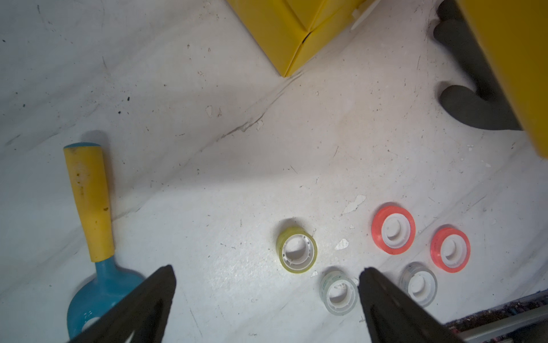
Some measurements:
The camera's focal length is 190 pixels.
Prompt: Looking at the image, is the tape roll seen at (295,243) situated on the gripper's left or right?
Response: right

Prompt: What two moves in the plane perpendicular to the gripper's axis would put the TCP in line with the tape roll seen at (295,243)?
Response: 3.0 cm to the right / 8.4 cm down

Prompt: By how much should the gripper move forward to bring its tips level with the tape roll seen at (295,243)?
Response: 10.0 cm

